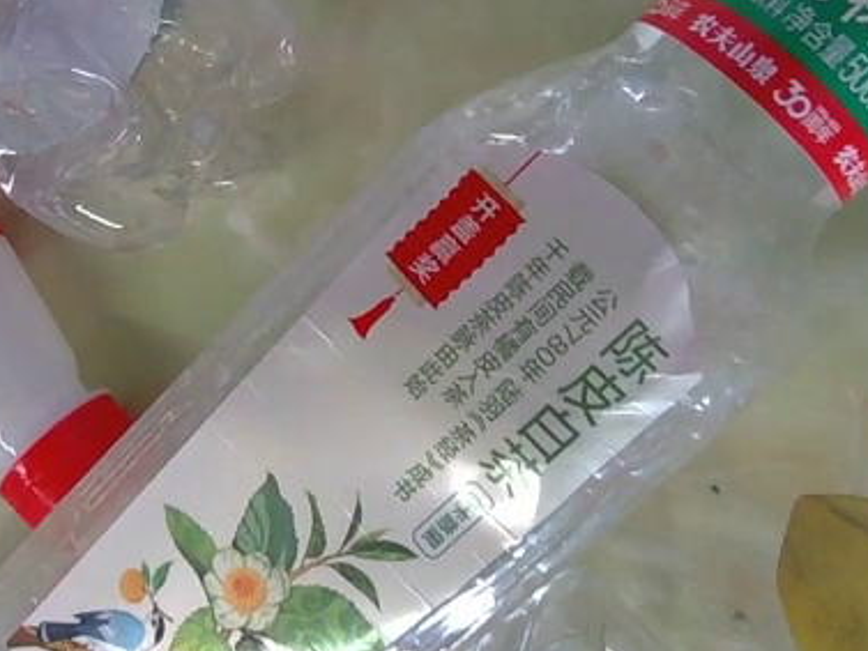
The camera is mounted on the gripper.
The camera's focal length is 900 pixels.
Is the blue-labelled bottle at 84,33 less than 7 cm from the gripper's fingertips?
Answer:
Nope
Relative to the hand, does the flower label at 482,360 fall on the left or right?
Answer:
To line up with the flower label at 482,360, the gripper must shift right.
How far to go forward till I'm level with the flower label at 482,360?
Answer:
The remaining forward travel before the fingers are even with the flower label at 482,360 is 1.2 in.
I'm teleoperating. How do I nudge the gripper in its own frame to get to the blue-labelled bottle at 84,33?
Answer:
In the end effector's own frame, reaching the blue-labelled bottle at 84,33 takes a move of 1.7 in left, 1.3 in up and 3.4 in forward.
